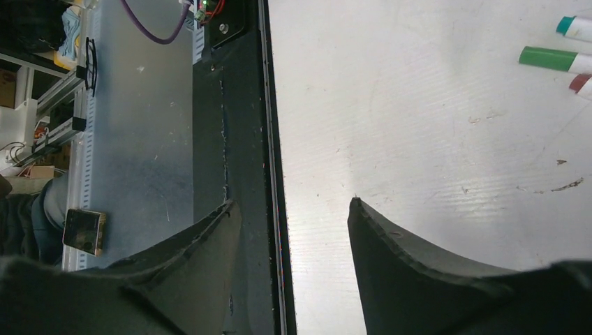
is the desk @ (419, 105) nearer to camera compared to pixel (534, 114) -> no
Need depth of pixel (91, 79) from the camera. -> Close to 657 mm.
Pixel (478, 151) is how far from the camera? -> Maybe 231 mm.
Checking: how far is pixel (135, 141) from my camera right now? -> I'd say 532 mm.
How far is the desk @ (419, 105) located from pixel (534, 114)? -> Estimated: 81 mm.
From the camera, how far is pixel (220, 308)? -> Maybe 109 mm.
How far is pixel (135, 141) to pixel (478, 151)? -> The distance is about 523 mm.
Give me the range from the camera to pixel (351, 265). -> Approximately 278 mm.
